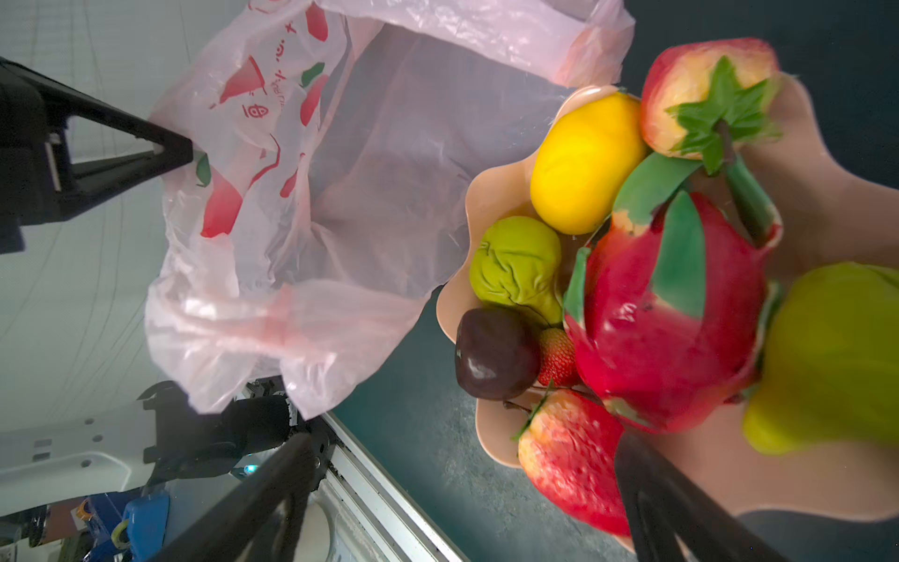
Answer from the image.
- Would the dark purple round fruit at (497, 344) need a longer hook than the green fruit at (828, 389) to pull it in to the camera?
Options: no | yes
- yes
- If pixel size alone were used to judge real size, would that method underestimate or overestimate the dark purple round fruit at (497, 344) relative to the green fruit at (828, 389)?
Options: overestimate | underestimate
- underestimate
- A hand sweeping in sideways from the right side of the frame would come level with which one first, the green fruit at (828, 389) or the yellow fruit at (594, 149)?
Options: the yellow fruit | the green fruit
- the green fruit
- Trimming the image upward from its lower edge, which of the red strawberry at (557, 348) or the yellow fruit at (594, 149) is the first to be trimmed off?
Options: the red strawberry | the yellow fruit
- the red strawberry
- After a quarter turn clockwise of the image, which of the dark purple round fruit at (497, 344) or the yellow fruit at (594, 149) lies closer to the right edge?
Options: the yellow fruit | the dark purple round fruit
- the yellow fruit
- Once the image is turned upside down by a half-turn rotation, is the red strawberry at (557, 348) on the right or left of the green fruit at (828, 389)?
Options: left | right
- right
